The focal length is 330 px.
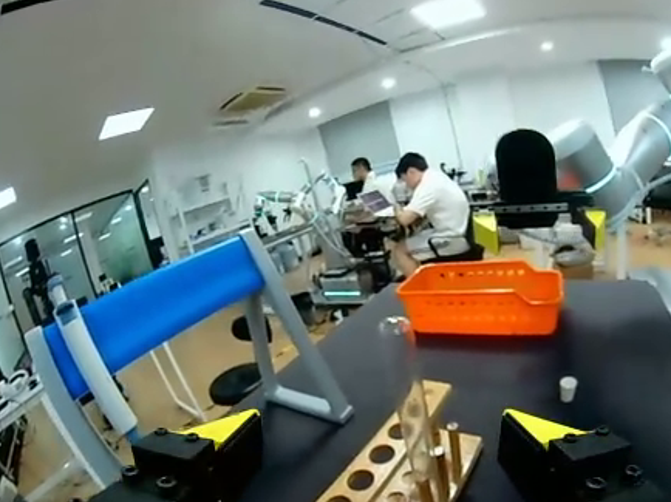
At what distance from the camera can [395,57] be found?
3.509m

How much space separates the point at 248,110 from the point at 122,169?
231.9 cm

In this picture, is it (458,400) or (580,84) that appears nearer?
(458,400)

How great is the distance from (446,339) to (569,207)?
13.13 inches

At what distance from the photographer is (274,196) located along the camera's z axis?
294.6 cm

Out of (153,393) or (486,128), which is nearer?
(153,393)

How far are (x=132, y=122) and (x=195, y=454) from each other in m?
4.085

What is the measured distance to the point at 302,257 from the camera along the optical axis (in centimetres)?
567.8

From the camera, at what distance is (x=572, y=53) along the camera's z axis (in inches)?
121.69

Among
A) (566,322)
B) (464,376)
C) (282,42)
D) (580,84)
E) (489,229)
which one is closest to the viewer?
(489,229)

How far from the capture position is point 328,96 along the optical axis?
459.3 cm

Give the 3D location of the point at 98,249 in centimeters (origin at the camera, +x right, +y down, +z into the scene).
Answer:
(-405.3, -18.8, 452.4)

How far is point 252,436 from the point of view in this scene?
9.1 cm

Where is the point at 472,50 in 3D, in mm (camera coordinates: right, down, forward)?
(1586, -2619, 3328)

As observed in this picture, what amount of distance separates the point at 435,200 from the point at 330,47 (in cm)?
214.1

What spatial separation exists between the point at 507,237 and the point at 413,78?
2.726m

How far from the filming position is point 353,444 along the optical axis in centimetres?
35.3

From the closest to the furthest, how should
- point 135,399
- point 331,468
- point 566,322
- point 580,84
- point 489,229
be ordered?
point 489,229 → point 331,468 → point 566,322 → point 135,399 → point 580,84

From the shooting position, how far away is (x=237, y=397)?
4.180 feet

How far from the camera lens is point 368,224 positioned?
98.83 inches

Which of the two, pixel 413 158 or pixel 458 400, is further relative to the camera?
pixel 413 158

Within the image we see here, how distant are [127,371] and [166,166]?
9.467 ft

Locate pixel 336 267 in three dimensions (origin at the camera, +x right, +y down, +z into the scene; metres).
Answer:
(0.008, 0.162, 3.130)
